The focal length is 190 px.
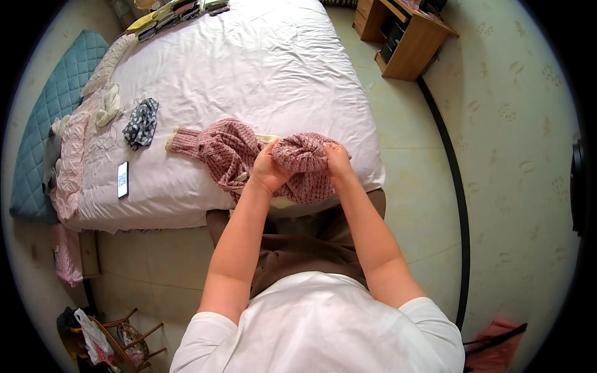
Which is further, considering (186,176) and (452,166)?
(452,166)

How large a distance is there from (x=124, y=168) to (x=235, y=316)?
806 mm

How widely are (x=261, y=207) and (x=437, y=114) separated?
5.602ft

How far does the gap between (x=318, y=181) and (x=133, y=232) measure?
137.3 centimetres

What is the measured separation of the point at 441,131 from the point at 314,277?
1.630m

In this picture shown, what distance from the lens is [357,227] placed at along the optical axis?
382 mm

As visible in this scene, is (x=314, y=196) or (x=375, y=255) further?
(x=314, y=196)

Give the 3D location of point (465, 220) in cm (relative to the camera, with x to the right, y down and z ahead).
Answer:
(133.4, 24.6, 101.4)

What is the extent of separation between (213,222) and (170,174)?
24.0 centimetres

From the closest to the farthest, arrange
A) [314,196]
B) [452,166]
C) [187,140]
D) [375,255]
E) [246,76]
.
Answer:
[375,255] → [314,196] → [187,140] → [246,76] → [452,166]

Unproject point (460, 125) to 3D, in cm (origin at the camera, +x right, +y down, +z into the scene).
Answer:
(132.4, -49.7, 101.4)

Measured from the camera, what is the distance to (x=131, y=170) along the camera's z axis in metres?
0.602

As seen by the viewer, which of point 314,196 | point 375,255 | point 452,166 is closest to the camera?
point 375,255

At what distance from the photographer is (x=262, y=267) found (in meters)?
0.512

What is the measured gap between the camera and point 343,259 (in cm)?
51.4

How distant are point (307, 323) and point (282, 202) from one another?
1.362ft

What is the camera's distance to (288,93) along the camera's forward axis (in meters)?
0.664

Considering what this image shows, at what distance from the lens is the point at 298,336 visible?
194mm

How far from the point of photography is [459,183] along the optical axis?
1077mm

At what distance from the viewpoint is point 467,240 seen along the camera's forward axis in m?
0.969

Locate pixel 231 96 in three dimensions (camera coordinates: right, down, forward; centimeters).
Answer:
(-24.5, -36.2, 66.6)

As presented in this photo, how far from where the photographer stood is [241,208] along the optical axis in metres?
0.367
